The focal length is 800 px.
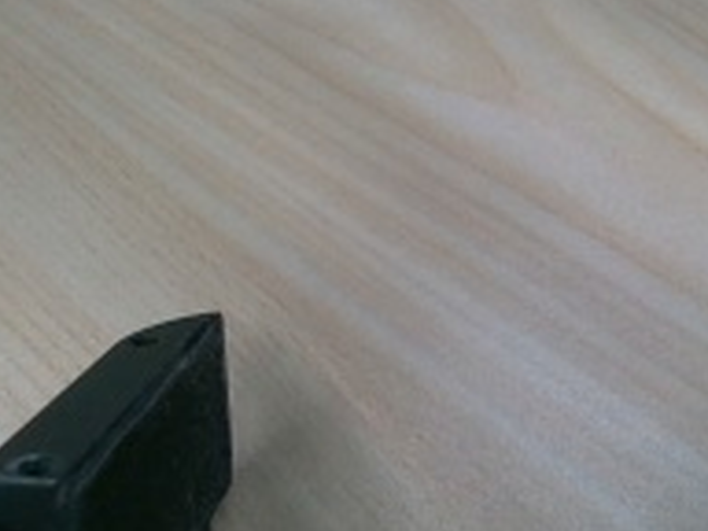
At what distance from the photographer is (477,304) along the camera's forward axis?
0.12m

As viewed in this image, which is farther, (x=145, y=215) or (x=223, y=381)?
(x=145, y=215)

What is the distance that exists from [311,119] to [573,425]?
6.7 centimetres

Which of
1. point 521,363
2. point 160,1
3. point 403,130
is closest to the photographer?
point 521,363

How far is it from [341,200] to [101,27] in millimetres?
60

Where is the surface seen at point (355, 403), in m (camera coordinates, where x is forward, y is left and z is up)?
(0.111, -0.001, -0.019)

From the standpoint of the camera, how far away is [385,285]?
0.393 feet

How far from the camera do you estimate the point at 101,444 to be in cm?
6.5

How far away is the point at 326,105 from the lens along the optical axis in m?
0.14

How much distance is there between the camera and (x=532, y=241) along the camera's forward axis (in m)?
0.12

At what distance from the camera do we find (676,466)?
0.10m

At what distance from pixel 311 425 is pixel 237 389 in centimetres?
1.2

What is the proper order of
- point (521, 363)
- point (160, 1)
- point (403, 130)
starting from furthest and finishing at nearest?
point (160, 1), point (403, 130), point (521, 363)

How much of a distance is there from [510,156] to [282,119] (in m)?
0.04

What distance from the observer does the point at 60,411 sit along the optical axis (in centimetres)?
7.0

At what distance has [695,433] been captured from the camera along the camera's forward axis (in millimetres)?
103

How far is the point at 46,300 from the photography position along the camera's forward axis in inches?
4.89

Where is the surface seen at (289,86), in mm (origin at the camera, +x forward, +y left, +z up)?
(142, 11, 31)

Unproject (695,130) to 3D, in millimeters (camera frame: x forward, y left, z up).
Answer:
(130, -57, 23)

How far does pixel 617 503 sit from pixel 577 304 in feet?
0.10

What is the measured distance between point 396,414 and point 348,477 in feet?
0.04

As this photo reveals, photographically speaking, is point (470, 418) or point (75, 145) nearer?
point (470, 418)
